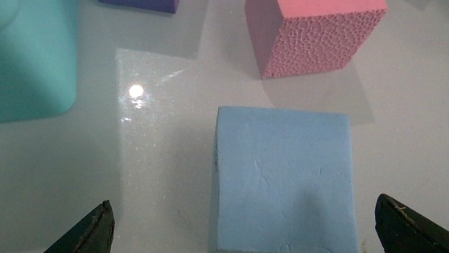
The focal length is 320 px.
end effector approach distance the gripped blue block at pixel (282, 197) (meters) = 0.018
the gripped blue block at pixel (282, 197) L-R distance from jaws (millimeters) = right by 21
